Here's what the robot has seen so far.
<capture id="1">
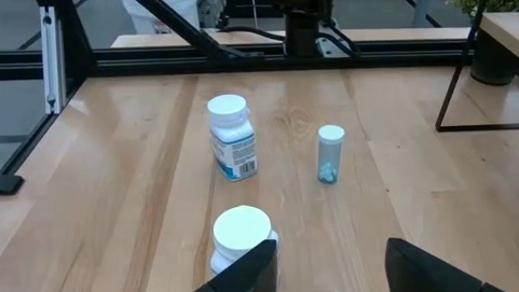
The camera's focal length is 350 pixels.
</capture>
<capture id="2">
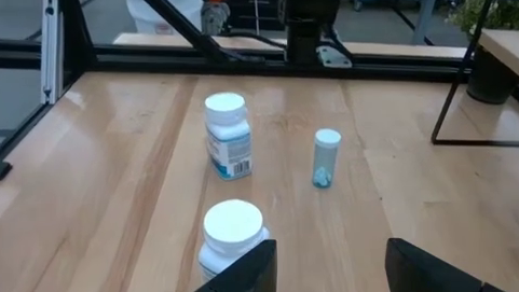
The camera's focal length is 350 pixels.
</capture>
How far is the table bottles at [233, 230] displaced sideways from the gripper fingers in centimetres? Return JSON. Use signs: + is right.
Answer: {"right_cm": -5.3}
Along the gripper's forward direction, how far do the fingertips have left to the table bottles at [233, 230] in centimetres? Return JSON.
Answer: {"answer_cm": 11.0}
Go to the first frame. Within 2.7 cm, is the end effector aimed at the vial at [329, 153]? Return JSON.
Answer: {"answer": false}
